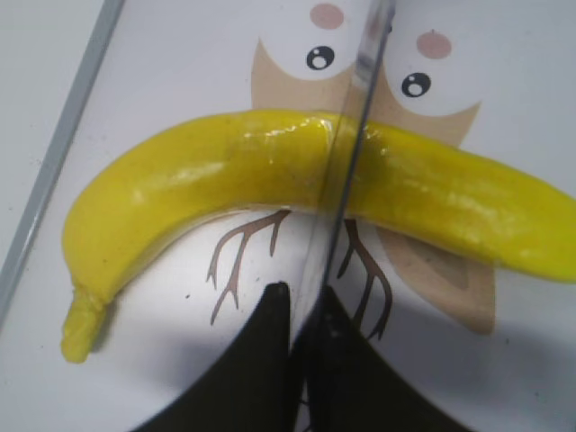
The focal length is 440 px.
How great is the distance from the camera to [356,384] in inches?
2.90

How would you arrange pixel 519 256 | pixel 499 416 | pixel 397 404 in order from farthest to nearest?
pixel 499 416 > pixel 519 256 > pixel 397 404

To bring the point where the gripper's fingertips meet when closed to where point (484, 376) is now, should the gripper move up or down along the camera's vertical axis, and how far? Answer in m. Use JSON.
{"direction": "down", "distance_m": 0.024}

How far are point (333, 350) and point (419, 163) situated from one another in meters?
0.06

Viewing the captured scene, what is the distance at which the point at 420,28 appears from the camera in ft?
0.51

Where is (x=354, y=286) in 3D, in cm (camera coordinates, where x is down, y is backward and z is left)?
(2.8, -14.6, -2.1)

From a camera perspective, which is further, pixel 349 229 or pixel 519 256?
pixel 349 229

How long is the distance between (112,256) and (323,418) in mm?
81

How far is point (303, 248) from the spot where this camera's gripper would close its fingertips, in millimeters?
35

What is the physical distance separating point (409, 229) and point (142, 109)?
0.10 metres

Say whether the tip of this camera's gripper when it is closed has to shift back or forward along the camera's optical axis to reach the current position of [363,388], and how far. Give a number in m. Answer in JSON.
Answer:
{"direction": "back", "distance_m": 0.047}

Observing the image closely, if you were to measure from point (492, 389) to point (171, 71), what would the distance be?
0.15 meters

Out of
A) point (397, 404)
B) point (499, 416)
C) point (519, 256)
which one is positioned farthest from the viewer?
point (499, 416)

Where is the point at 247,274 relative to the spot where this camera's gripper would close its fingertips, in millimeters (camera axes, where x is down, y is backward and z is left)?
(-8, -31, 17)

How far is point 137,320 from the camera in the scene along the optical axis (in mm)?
152

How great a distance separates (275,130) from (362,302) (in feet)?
0.21

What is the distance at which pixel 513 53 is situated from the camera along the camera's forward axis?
153mm

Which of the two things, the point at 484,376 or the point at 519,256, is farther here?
the point at 484,376

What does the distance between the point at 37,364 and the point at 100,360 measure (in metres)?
0.02

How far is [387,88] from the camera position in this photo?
0.501 feet

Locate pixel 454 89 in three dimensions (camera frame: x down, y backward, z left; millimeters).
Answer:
(-39, -153, -57)

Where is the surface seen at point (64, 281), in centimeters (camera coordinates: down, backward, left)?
(2.7, -15.5, 7.9)

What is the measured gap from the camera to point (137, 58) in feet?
0.52

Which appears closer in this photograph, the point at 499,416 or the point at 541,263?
the point at 541,263

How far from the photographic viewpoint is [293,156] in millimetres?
127

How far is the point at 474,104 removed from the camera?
0.15 metres

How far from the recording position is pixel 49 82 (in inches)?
6.21
